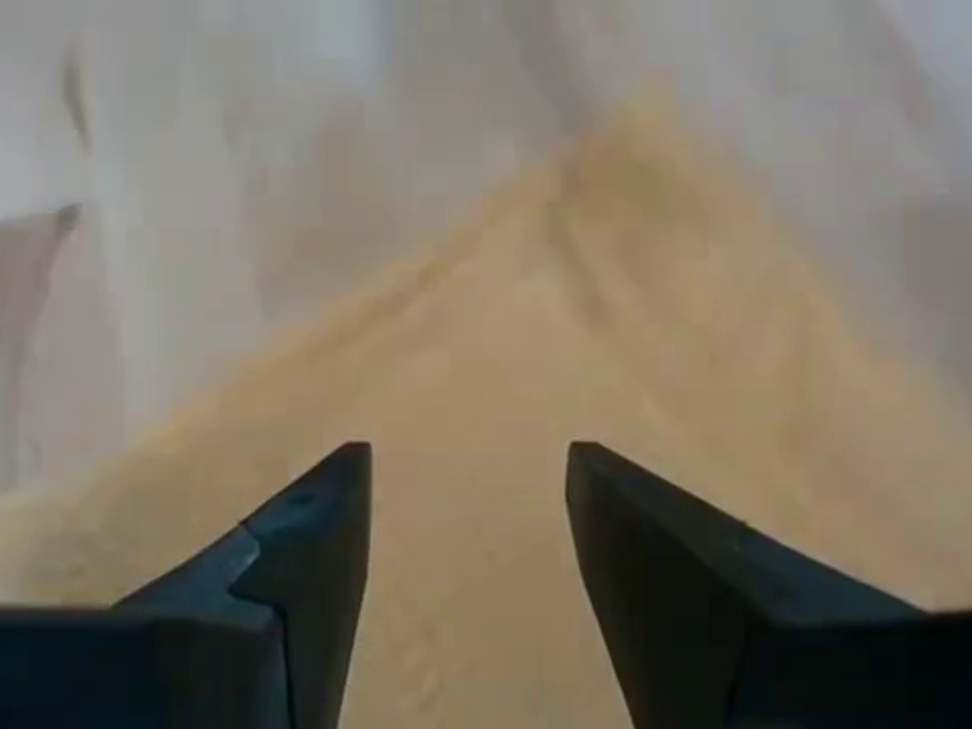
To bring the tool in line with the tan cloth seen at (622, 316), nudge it right.
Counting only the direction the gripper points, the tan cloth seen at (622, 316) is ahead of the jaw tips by 8.5 cm.
